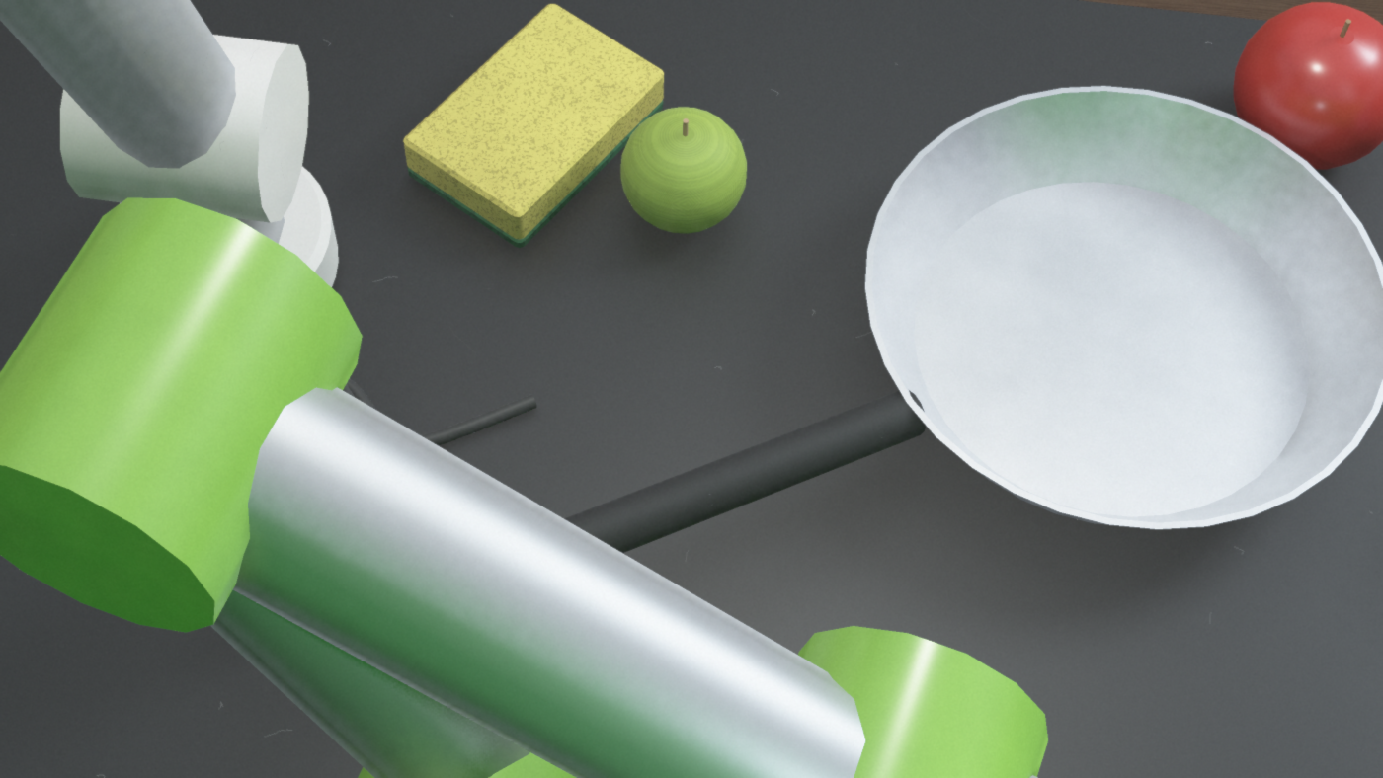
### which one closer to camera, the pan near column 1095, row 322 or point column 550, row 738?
Point column 550, row 738.

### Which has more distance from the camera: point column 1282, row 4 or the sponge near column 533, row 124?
Point column 1282, row 4.

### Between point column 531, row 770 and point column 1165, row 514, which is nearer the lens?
Point column 531, row 770.

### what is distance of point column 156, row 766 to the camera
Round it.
85 centimeters.

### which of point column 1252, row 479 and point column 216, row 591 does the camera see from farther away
Point column 1252, row 479.

